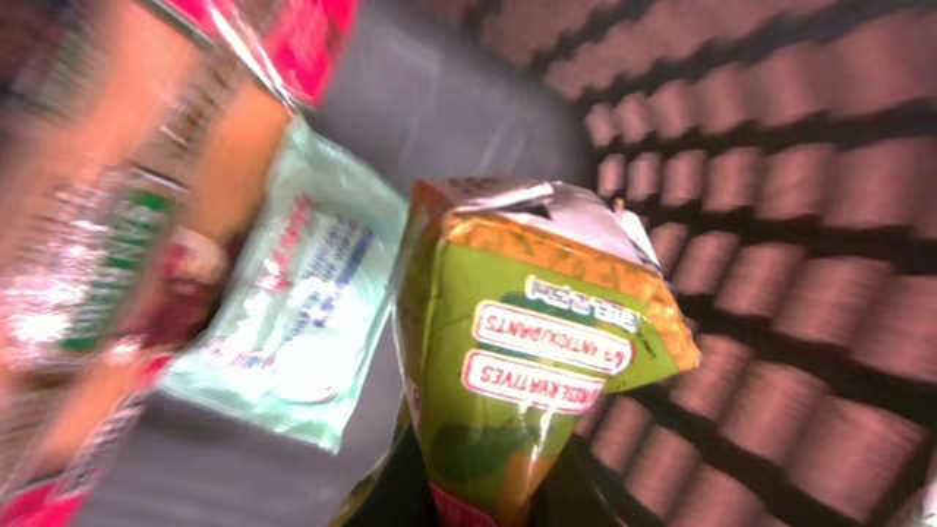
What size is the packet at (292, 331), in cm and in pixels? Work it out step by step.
True span ≈ 13.3 cm
Edges: (248, 421), (372, 172)
Span in the image = √((372 − 248)² + (421 − 172)²) = 278 px
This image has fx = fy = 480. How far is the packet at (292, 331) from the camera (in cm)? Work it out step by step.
Distance from the camera = focal length × true span / span in the image = 480 × 13.3 / 278 = 23.0 cm
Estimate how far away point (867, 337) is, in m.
0.12
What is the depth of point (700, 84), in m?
0.16
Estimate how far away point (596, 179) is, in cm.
23.8
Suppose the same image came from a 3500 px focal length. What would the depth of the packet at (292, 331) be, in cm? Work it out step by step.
Distance from the camera = focal length × true span / span in the image = 3500 × 13.3 / 278 = 167.4 cm
